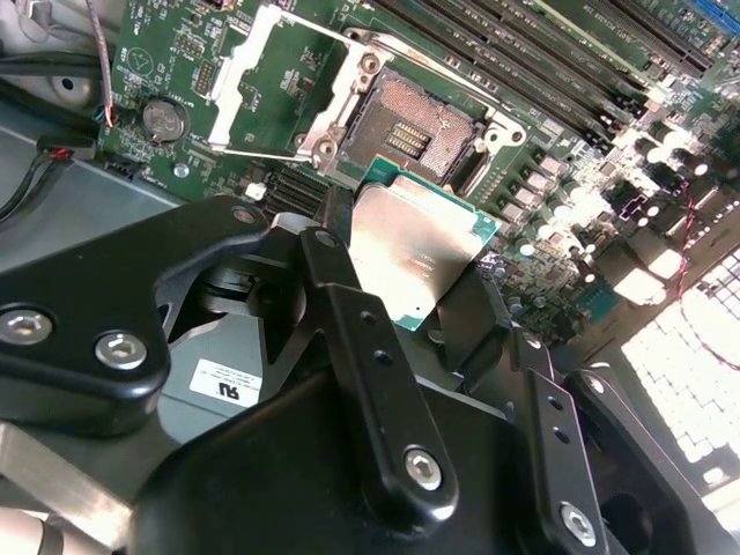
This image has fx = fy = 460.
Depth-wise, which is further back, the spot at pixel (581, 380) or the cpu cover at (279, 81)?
the cpu cover at (279, 81)
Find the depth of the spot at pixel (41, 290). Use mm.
63 millimetres
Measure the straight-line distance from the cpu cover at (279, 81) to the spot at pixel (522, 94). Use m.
0.117 metres
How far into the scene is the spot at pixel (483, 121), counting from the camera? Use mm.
227 millimetres
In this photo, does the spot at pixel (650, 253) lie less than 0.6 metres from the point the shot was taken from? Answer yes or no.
yes
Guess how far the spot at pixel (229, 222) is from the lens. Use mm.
99 millimetres
